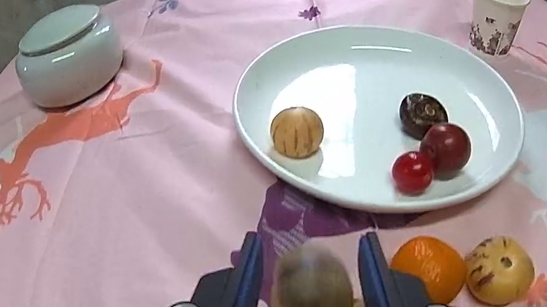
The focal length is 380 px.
Right or left? Which way must the plum at (447, 148) be moved for it to appear horizontally centred in the photo?
Answer: left
Imagine sliding the plum at (447, 148) to where the white plate at (372, 55) is: how far left/right, up/down and forward/back does it go, by the camera's axes? Answer in centimeters.
Answer: left: 3.1 centimeters / up: 10.0 centimeters / forward: 14.1 centimeters
From the camera's point of view, does the spotted yellow fruit at (499, 270) need to move closer or farther to get to the white plate at (372, 55)?
Answer: farther
In camera terms, the target is the paper cup at (496, 18): what left/right, up/down and forward/back move should the white plate at (372, 55) make to get there? Answer in centimeters.
Answer: right: 14.2 centimeters / up: 4.5 centimeters / back: 2.8 centimeters
